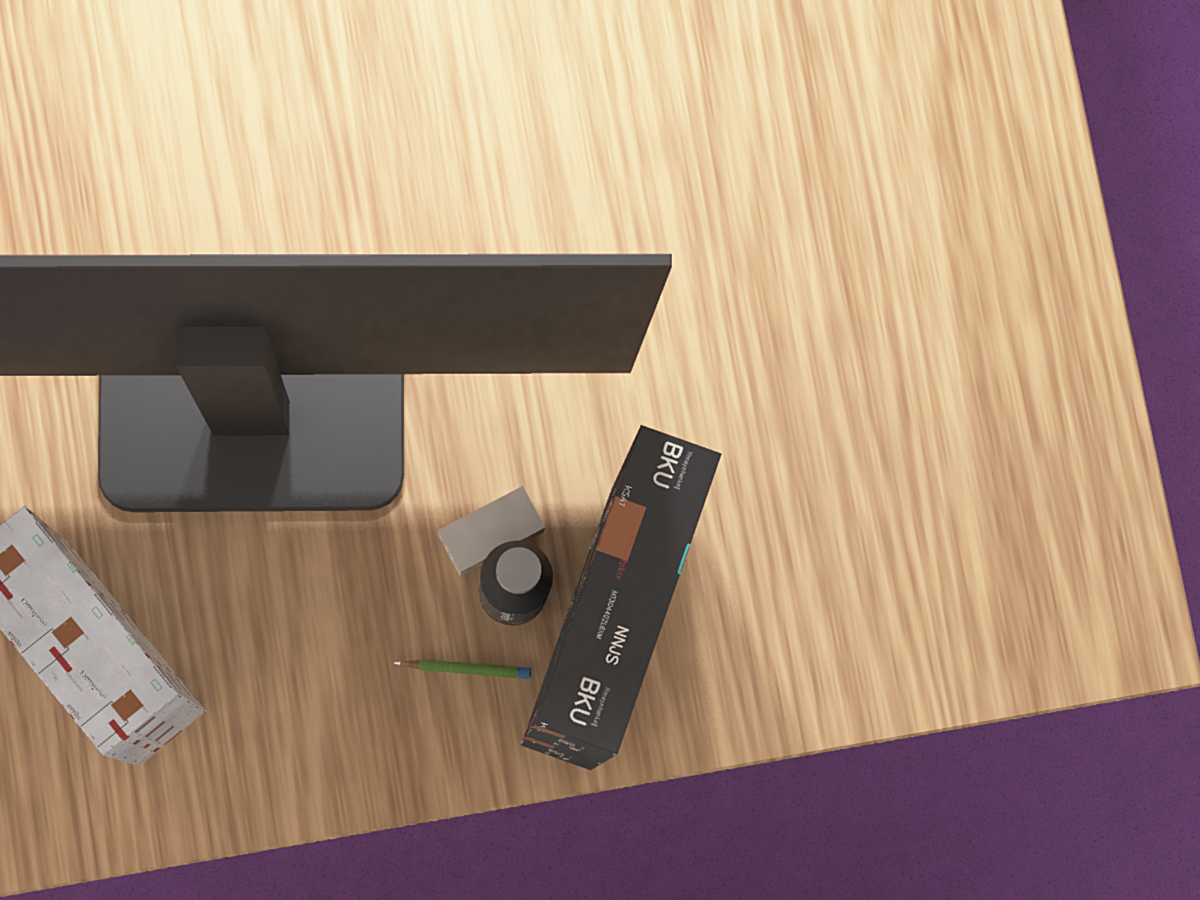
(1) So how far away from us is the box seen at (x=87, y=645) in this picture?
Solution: 5.5ft
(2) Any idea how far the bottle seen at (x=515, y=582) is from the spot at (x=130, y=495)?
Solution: 1.0ft
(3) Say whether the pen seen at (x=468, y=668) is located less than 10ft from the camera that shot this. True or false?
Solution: True
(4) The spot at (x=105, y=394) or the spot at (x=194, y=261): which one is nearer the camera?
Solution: The spot at (x=194, y=261)
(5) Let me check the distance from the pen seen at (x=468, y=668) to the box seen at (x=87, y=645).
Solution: 1.0ft
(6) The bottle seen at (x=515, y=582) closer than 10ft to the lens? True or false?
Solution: True
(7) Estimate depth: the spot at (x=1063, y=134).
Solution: 6.5ft
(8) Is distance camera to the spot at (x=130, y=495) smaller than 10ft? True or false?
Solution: True
